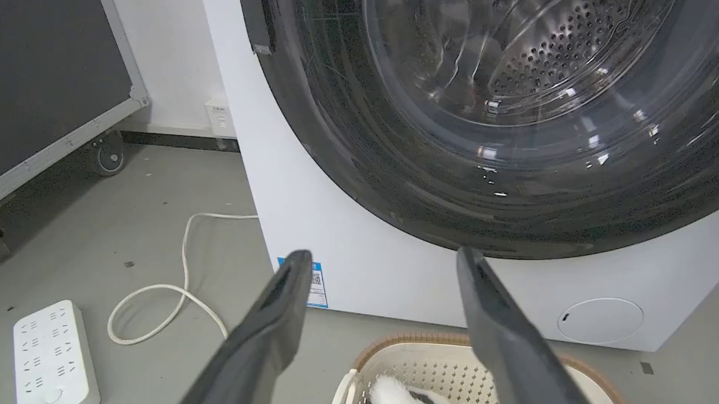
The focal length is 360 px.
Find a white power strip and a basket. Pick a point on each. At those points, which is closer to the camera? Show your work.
White power strip: at (57, 386), depth ≈ 49.9 cm
Basket: at (431, 360), depth ≈ 43.8 cm
Comparison: 43.8 < 49.9
Closer: basket
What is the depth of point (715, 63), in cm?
28.8
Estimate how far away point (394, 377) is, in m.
0.44
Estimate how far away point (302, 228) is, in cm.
48.8
